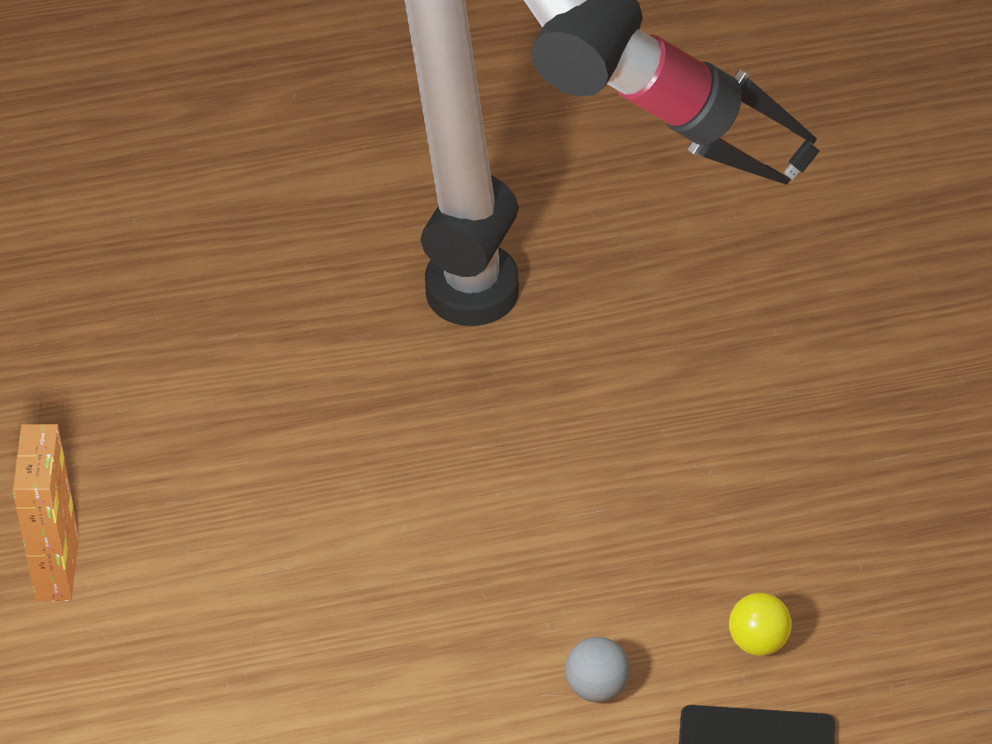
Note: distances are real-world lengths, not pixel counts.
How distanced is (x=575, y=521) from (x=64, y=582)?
54.7 centimetres

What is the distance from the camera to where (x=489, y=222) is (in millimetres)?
3609

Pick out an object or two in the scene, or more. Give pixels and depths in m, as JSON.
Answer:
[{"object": "USB stick", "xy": [801, 159], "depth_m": 3.341}, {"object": "ball", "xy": [597, 670], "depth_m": 3.311}]

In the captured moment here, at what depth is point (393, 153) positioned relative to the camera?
3880 millimetres

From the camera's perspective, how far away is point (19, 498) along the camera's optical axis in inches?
130.88

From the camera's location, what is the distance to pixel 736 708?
3340 mm

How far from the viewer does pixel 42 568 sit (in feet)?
11.19

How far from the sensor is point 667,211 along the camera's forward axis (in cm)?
381.0

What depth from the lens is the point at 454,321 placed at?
12.119 ft

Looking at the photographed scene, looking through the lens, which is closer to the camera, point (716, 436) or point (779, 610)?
point (779, 610)

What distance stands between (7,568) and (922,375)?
1027mm

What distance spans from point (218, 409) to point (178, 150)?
1.343 feet

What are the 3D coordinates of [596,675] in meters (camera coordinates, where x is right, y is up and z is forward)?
(0.102, -0.307, 3.311)

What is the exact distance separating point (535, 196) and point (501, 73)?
21.1 centimetres

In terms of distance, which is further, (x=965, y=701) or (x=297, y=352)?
(x=297, y=352)

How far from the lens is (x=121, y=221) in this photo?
3.82 metres

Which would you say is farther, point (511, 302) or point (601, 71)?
point (511, 302)

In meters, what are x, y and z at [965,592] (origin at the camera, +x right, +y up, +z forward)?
(0.493, -0.232, 3.441)
